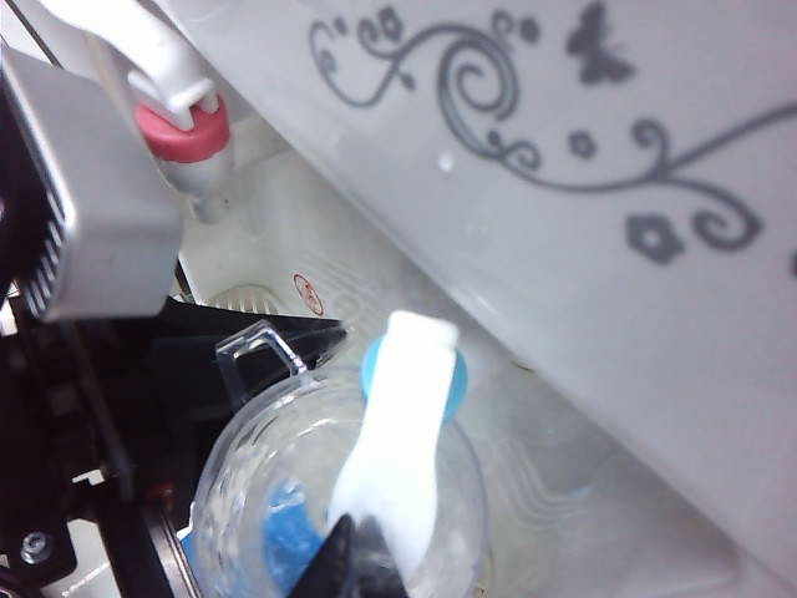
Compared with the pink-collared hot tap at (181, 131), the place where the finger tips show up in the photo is lower.
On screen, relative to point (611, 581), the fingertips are higher.
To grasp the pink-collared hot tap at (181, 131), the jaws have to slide left.
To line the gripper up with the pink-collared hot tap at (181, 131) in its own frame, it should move 0.056m left and 0.038m up.
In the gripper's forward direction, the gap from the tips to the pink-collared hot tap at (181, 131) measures 0.097m.
